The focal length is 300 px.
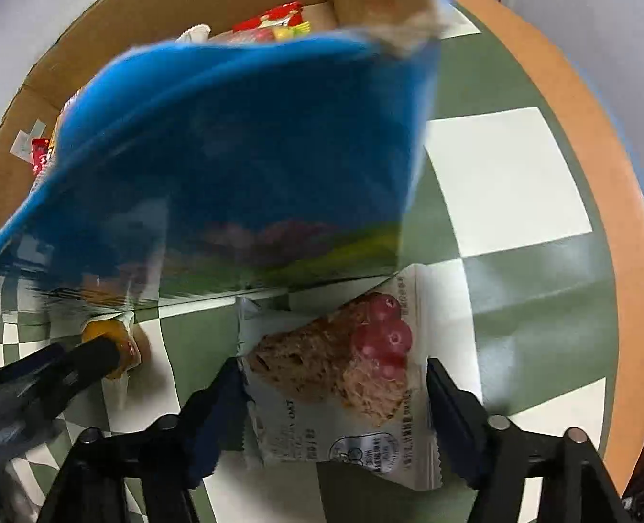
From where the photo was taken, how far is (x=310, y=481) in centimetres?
10.7

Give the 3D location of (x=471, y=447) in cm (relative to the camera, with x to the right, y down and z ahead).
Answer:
(3.9, 4.8, 5.8)

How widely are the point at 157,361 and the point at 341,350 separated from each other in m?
0.108

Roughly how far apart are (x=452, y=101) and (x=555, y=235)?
0.081 metres

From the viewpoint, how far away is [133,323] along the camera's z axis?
0.143 metres

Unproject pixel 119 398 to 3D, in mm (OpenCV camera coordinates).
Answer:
(-132, 85, 142)

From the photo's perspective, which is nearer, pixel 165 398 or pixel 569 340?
pixel 569 340

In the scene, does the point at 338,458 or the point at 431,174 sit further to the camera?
the point at 431,174

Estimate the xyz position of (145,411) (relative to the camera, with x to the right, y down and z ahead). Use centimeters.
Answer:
(-10.6, 8.6, 13.6)

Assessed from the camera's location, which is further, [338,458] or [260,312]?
[260,312]

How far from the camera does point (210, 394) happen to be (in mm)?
85

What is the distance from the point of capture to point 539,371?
0.092 m

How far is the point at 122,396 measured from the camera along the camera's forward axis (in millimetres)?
141

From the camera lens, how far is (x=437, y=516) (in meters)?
0.089

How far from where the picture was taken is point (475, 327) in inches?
4.01

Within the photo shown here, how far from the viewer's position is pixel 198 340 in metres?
0.132

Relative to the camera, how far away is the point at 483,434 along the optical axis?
61mm

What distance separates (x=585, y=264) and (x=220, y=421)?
0.159 meters

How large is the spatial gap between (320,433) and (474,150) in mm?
135

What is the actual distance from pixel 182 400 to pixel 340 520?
100 mm
